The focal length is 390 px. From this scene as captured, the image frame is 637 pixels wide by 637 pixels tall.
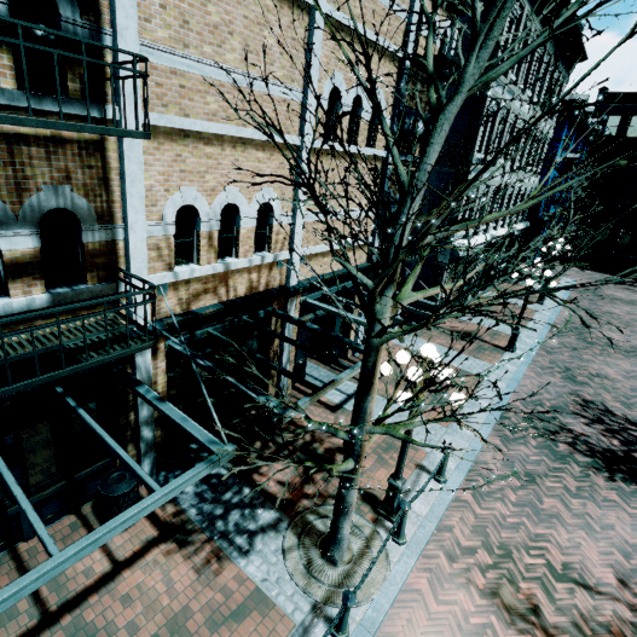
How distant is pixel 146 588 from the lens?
19.5 feet

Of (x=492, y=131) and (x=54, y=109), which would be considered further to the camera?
(x=492, y=131)

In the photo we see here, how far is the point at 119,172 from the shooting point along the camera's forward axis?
5396mm

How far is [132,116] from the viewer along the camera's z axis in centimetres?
515

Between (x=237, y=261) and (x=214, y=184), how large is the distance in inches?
63.4

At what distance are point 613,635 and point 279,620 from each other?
5.24 m

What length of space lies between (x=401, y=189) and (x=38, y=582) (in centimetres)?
521

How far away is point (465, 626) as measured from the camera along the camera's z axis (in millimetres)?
6303

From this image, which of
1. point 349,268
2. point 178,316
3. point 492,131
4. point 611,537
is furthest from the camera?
point 492,131

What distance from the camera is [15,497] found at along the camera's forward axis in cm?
383

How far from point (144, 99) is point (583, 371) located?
1680 cm

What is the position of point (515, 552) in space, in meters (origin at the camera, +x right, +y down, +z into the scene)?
(3.64, 4.34, 7.63)

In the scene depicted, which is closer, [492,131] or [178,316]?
[178,316]

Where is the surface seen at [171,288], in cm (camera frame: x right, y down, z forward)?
(-267, -56, 678)

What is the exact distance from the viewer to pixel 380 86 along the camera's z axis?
9.98 metres

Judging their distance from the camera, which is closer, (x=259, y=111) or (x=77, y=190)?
(x=77, y=190)

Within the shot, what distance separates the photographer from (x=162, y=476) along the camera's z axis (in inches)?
309

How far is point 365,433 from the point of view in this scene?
559 centimetres

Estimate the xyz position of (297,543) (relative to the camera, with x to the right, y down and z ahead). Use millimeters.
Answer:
(-387, 3934, 6964)

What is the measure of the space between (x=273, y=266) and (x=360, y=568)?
607 centimetres

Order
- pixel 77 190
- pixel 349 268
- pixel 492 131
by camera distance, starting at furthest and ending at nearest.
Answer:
pixel 492 131, pixel 77 190, pixel 349 268

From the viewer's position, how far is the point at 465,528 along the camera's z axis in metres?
7.96

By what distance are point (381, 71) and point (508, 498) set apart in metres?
10.6
